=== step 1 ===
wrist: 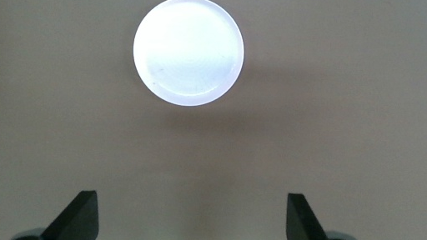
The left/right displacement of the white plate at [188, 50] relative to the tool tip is 32 millimetres to the left.
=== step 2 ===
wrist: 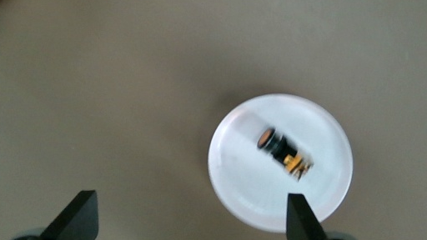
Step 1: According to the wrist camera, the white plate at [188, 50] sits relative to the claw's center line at 71 millimetres up.
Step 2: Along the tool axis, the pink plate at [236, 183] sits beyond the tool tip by 270 millimetres.
